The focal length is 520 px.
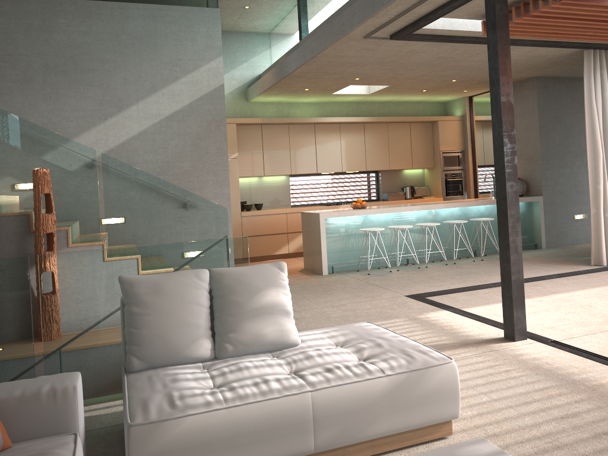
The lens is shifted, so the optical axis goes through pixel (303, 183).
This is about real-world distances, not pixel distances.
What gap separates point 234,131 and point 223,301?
258 inches

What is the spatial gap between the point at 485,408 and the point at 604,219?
5.20 m

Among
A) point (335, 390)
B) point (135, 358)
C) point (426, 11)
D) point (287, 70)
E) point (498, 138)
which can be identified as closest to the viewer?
point (335, 390)

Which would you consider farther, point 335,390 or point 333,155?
point 333,155

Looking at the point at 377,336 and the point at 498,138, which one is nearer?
the point at 377,336

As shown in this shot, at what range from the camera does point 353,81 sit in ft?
27.9

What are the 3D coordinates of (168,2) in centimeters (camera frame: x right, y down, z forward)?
(-179, -240, 693)

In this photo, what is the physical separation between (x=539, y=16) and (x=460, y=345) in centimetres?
312

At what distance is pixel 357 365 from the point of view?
2.61 meters

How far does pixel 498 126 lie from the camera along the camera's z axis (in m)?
4.14

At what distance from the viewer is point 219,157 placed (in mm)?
7102

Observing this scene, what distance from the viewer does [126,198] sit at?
5425 millimetres

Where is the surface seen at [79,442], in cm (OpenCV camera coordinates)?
(-87, 100, 203)

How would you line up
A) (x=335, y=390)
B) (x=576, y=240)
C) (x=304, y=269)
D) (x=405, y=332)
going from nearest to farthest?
(x=335, y=390), (x=405, y=332), (x=304, y=269), (x=576, y=240)

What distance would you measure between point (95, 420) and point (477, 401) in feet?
7.36

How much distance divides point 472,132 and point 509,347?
7.47 m

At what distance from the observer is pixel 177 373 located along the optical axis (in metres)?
2.65

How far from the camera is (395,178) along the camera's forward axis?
1104cm

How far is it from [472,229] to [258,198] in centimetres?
392

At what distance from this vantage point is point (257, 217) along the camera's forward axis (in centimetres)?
937

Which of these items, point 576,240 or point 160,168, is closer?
point 160,168

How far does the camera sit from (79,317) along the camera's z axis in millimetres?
3306

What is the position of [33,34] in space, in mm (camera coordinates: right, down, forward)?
(-3280, -1817, 6364)
